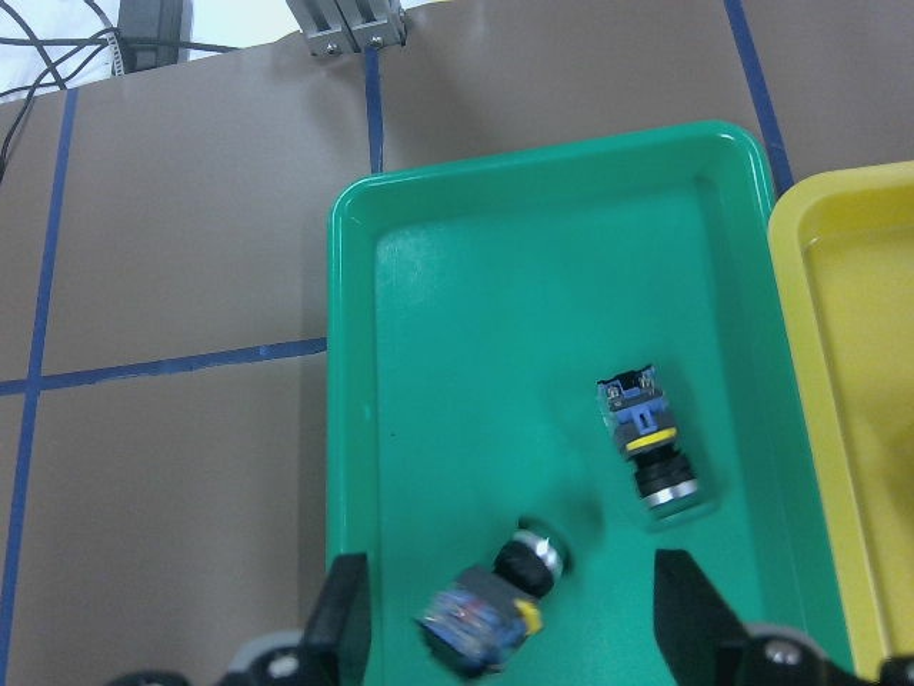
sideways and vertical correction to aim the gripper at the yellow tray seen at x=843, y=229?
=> 197 millimetres to the right and 97 millimetres up
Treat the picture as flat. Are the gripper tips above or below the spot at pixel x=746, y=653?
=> Above
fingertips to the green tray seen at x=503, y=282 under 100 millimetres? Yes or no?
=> No
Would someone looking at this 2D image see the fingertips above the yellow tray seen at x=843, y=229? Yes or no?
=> No
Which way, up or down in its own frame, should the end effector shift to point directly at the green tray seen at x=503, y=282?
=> Up
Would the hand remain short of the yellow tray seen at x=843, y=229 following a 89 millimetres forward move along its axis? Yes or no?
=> Yes
